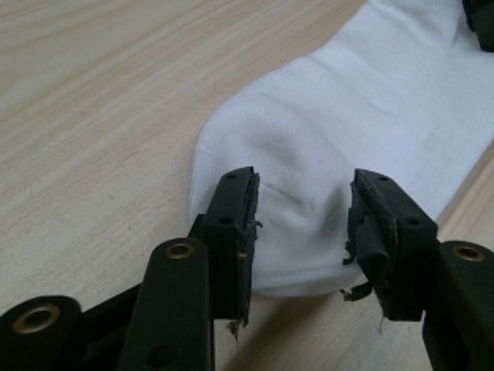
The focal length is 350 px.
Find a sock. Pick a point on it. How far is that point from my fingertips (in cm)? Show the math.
Where the fingertips would meet: at (304, 203), depth ≈ 11.4 cm
Sock: at (383, 110), depth ≈ 13.5 cm
Forward = object depth - fingertip depth = 13.5 - 11.4 = 2.1 cm
Right of the fingertips ≈ 3.3 cm
Down from the fingertips ≈ -3.5 cm
Total distance = √(forward² + right² + down²) = √(2.1² + 3.3² + (-3.5)²) = 5.2 cm
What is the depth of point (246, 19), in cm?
16.6
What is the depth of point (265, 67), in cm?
15.3
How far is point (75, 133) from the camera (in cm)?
12.4
